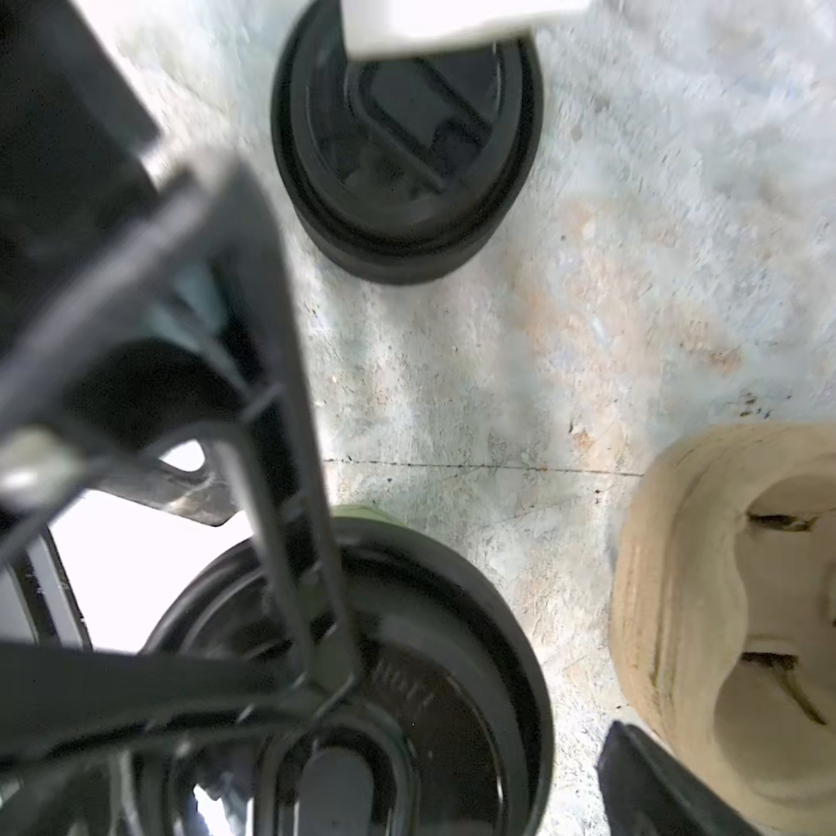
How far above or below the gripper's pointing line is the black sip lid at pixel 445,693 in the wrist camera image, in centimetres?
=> In end-effector coordinates, the vertical delta from the gripper's pointing axis to the black sip lid at pixel 445,693 is 0.9 cm up.
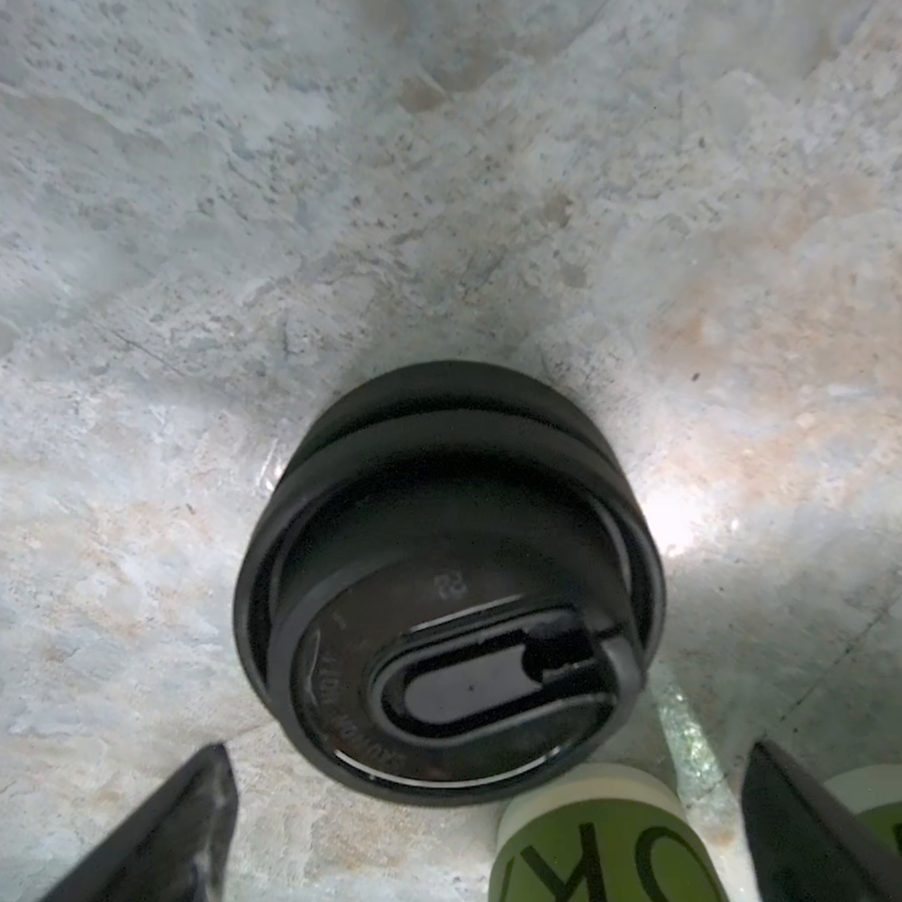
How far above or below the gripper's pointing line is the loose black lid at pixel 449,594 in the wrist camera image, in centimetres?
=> In end-effector coordinates, the vertical delta from the gripper's pointing axis to the loose black lid at pixel 449,594 is 1.6 cm up.
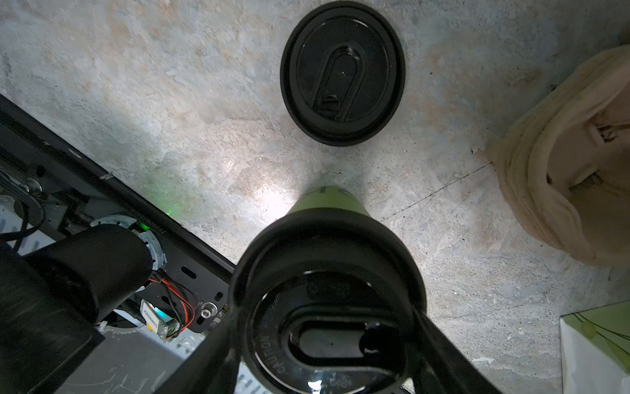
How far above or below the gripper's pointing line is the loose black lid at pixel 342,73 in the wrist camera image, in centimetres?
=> In end-effector coordinates, the vertical delta from the gripper's pointing axis to the loose black lid at pixel 342,73 is 8.8 cm up.
